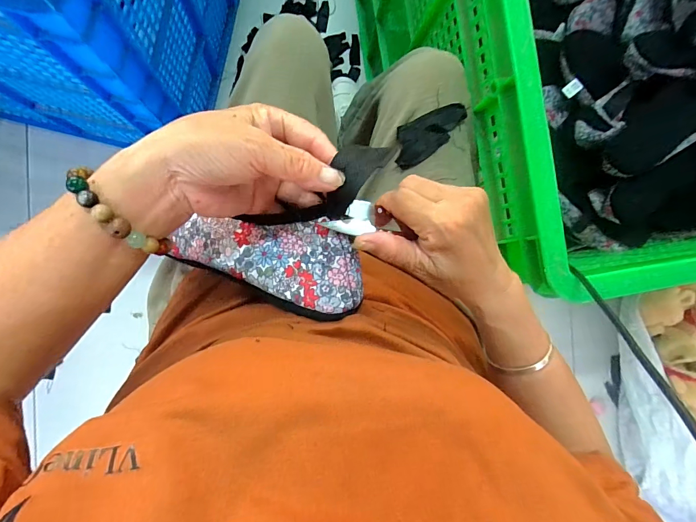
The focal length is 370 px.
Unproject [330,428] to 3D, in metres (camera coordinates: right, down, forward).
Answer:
(-0.008, 0.081, 0.181)

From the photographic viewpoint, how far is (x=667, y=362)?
79.9 cm

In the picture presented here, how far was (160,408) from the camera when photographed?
6.39 inches

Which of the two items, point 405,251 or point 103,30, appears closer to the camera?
point 405,251

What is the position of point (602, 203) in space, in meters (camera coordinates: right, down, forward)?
(0.406, -0.091, 0.597)

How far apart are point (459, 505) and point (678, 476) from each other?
0.979 metres

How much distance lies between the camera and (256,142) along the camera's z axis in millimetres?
207

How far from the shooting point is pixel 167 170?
0.204m

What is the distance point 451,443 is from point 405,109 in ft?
1.118

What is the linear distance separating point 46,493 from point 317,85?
0.399 meters

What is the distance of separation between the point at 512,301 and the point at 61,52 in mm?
514

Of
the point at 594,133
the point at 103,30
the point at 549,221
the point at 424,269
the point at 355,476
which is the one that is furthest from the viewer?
the point at 594,133

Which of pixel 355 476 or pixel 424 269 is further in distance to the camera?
pixel 424 269

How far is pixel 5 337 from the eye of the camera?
0.207 metres

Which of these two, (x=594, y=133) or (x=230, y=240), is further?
(x=594, y=133)

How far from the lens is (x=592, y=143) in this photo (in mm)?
602

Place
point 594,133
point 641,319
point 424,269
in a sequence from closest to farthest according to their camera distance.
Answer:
1. point 424,269
2. point 594,133
3. point 641,319

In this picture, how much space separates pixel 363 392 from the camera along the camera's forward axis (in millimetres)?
195

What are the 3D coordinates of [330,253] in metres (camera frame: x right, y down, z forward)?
(-0.012, -0.005, 0.259)

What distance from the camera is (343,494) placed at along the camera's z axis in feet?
0.542

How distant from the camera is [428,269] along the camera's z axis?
0.873 ft

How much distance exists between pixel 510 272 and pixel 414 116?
21.5 cm

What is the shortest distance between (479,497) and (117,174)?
24.3 cm
